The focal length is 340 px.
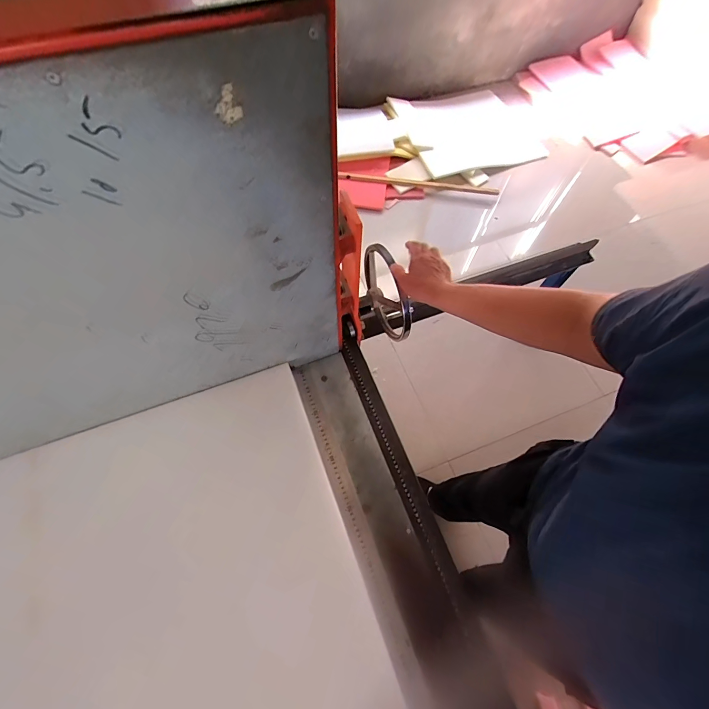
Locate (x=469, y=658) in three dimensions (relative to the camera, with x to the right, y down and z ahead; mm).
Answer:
(194, 513, 574)

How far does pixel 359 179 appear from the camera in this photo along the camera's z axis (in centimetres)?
193.3

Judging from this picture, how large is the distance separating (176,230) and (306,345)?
14.11 inches

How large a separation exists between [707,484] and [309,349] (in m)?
0.59

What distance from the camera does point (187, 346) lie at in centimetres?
52.9

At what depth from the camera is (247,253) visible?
0.41m

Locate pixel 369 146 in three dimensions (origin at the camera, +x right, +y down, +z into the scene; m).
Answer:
(0.094, -1.306, 2.135)

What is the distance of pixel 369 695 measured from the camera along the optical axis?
584mm

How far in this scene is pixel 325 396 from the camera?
2.425ft

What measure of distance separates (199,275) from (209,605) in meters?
0.63

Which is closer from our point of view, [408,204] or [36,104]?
[36,104]

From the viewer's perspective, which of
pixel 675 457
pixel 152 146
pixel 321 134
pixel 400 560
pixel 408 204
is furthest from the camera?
pixel 408 204

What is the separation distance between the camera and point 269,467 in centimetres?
71.2

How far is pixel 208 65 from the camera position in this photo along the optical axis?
237 millimetres

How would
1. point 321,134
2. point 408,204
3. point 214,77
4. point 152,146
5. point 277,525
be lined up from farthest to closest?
point 408,204 → point 277,525 → point 321,134 → point 152,146 → point 214,77

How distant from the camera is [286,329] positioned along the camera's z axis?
594 millimetres

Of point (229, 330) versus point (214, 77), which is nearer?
point (214, 77)

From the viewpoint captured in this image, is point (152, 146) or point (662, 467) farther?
point (152, 146)

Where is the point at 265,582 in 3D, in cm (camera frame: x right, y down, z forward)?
(-17.2, 43.9, 65.6)

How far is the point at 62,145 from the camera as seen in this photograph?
249 millimetres

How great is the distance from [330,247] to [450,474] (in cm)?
114.8

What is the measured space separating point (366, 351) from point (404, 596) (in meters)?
1.04

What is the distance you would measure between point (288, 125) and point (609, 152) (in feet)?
8.65
